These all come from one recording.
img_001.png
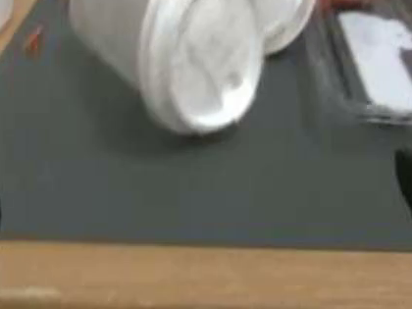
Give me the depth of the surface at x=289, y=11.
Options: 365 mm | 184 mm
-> 365 mm
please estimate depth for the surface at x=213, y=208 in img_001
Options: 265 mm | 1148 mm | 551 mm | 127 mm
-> 265 mm
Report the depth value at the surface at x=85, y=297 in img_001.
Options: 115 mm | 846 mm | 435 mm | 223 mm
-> 223 mm
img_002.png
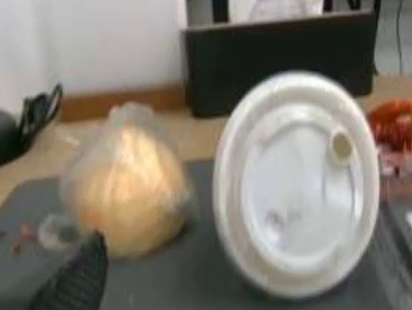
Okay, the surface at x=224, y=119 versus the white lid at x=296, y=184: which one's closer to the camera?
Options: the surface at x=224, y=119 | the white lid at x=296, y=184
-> the white lid at x=296, y=184
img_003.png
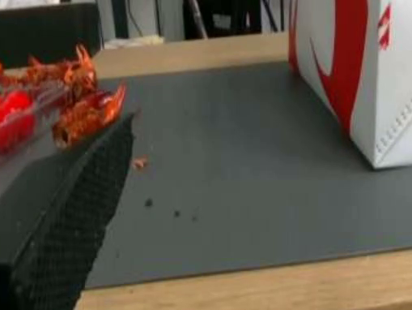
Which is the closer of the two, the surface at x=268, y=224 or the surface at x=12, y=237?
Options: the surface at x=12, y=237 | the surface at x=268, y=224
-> the surface at x=12, y=237
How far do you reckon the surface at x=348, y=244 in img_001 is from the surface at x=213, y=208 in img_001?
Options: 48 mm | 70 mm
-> 70 mm
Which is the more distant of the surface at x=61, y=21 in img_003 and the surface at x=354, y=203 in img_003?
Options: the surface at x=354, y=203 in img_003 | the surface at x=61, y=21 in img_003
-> the surface at x=61, y=21 in img_003
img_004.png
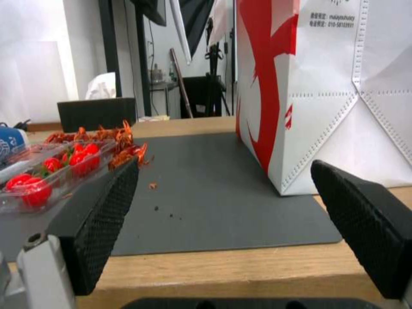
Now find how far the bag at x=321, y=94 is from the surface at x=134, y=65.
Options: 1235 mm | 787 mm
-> 1235 mm
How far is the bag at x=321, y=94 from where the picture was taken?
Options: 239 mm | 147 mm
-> 239 mm
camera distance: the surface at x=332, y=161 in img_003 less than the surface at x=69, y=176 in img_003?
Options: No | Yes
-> No
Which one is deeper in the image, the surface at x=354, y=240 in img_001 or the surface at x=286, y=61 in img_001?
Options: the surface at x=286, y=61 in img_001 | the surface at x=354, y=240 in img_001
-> the surface at x=286, y=61 in img_001
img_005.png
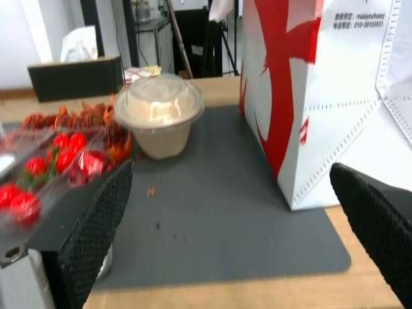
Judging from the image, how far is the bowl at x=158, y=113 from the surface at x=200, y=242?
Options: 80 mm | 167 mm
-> 167 mm
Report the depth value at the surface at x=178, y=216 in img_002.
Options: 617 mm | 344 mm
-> 344 mm
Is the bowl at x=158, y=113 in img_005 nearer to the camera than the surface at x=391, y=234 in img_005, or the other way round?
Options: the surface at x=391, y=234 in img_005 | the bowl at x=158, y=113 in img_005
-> the surface at x=391, y=234 in img_005
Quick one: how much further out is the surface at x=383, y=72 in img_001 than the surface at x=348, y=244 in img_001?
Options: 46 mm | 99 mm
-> 99 mm
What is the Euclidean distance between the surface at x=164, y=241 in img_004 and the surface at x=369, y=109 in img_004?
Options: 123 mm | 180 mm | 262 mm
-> 262 mm
